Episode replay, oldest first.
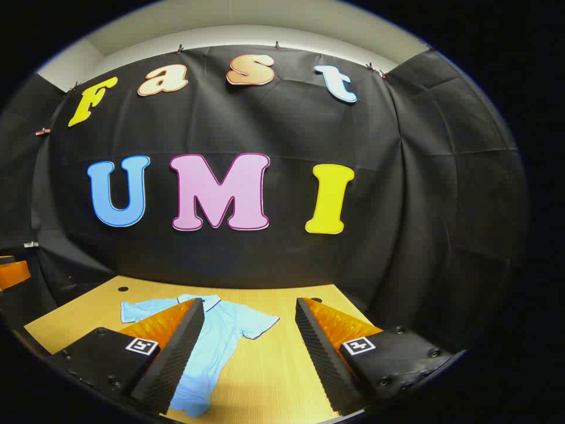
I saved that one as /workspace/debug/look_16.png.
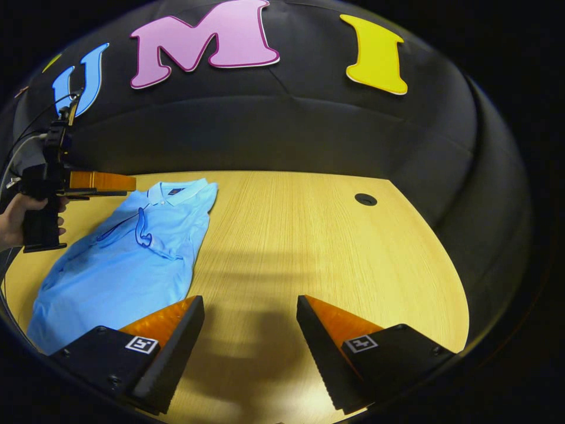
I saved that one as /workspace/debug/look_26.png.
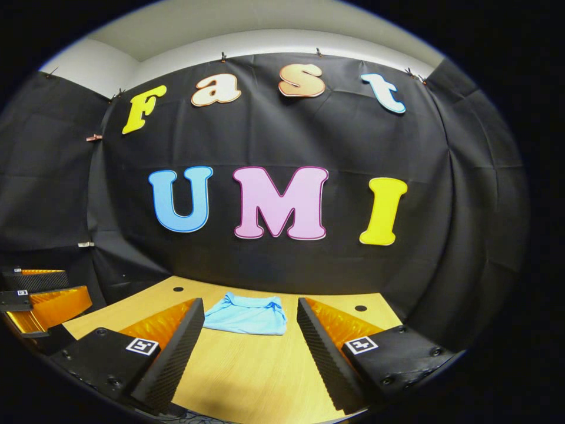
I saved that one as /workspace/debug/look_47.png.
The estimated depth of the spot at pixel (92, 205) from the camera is 61 centimetres.
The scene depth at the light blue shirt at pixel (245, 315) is 61 centimetres.
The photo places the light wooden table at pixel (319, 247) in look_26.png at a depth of 30 centimetres.
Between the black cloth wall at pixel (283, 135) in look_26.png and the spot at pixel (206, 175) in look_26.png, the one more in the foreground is the black cloth wall at pixel (283, 135) in look_26.png.
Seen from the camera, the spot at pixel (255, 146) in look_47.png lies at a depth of 70 centimetres.
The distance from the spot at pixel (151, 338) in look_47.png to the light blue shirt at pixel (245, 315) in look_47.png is 66 centimetres.
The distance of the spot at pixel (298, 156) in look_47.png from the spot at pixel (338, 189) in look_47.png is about 21 centimetres.
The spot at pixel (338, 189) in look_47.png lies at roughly 71 centimetres from the camera.
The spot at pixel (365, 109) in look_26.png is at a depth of 37 centimetres.
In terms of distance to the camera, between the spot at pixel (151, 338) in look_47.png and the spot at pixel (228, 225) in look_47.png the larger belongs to the spot at pixel (228, 225) in look_47.png.
